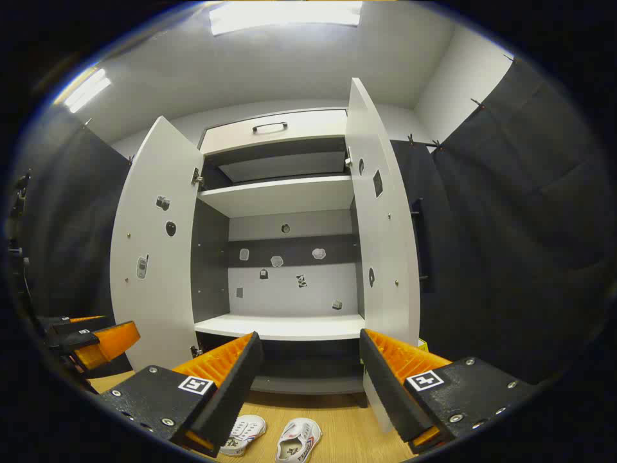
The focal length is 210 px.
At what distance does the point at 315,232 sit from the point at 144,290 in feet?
2.095

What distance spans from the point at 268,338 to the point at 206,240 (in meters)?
0.422

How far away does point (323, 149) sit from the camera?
0.665 m

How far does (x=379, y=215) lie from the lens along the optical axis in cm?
32.8

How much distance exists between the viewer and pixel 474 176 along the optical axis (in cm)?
76.5

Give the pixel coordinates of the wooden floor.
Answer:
(338,418)

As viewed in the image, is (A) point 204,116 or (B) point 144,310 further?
(A) point 204,116

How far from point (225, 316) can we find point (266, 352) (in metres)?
0.230

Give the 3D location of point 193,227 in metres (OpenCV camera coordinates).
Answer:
(-0.355, -0.014, 0.567)

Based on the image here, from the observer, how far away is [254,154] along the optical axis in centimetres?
65.2

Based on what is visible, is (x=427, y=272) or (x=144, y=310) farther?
(x=427, y=272)

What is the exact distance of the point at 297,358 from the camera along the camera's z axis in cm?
63.2

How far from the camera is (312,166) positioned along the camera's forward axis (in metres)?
0.788

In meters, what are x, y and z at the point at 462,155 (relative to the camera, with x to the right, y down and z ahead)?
(0.861, -0.491, 0.835)

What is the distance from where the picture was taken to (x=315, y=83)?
63.58 inches

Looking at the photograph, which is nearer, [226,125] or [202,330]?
[202,330]

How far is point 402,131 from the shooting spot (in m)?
1.681

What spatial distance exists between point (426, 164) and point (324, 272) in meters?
0.950
